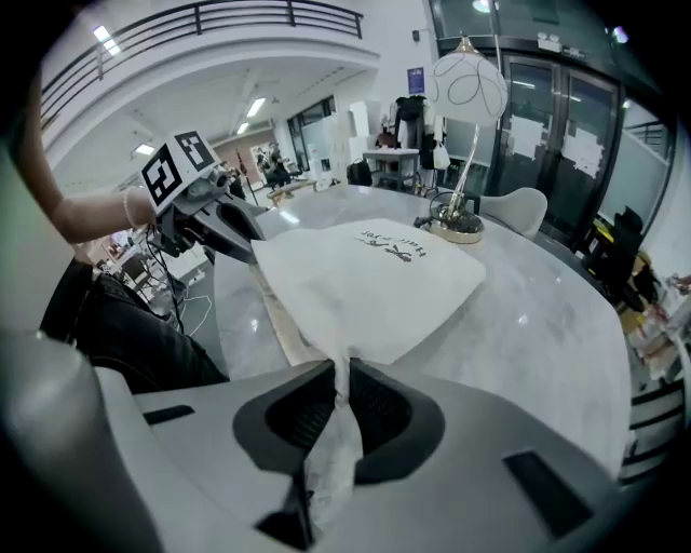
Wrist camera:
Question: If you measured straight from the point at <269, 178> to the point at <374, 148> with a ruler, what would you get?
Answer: 10.2 feet.

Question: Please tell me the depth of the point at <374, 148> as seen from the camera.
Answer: 8.0 feet.

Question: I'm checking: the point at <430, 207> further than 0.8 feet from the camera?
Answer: Yes.

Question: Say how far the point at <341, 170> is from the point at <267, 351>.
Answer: 13.1 feet.

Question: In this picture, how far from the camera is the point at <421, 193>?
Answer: 7.4 feet.

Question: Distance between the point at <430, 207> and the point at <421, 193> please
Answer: 8.0 feet.

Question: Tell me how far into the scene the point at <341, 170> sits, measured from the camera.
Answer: 10.6 feet.

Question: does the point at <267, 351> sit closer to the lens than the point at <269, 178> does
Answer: Yes.

